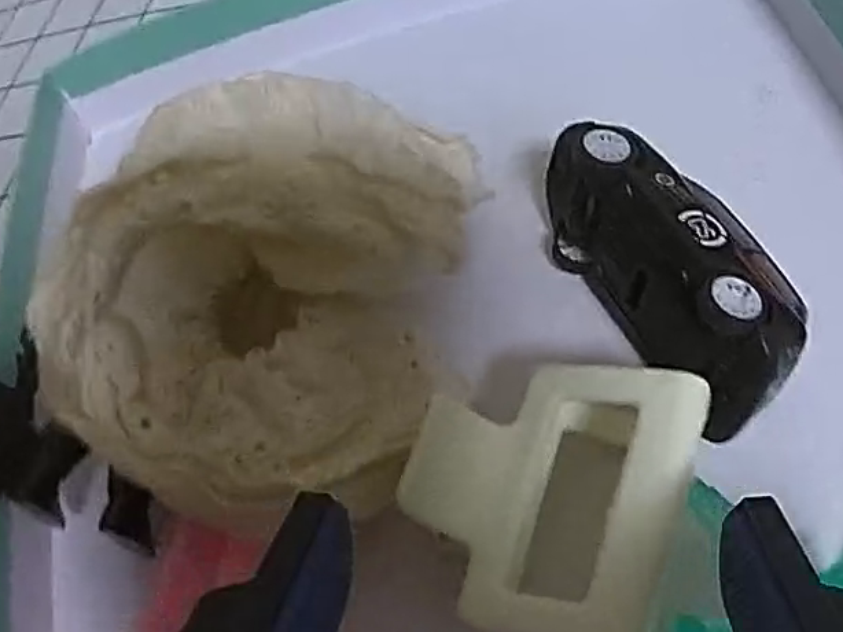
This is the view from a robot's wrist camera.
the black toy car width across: 3.4 cm.
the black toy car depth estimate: 15.8 cm.
